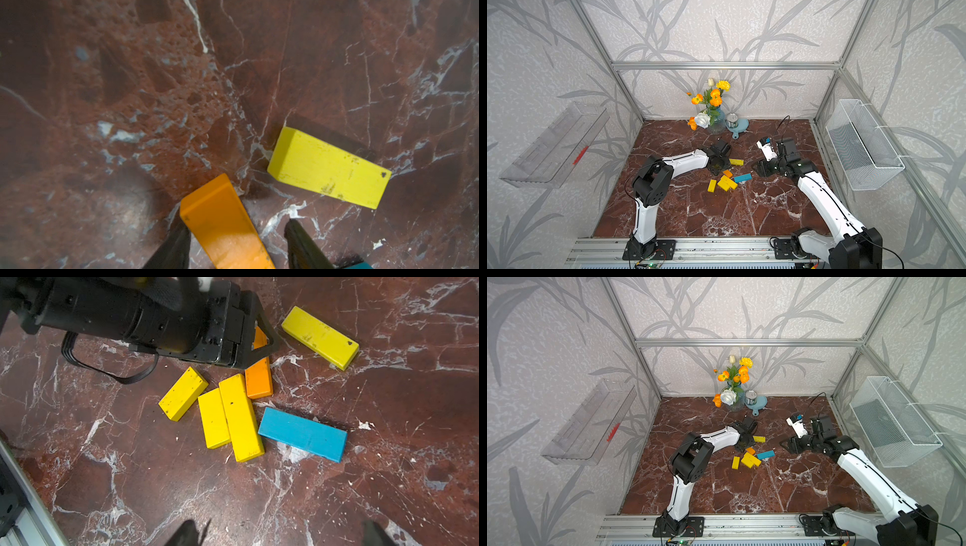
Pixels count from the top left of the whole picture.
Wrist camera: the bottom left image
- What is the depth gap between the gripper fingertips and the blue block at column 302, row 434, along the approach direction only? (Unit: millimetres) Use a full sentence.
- The blue block at column 302, row 434 lies ahead of the gripper tips, along the gripper axis, by 164 mm.
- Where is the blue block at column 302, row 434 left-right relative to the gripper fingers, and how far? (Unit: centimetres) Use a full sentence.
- Seen from the wrist camera, the blue block at column 302, row 434 is offset from the fingertips by 2.4 cm to the right.
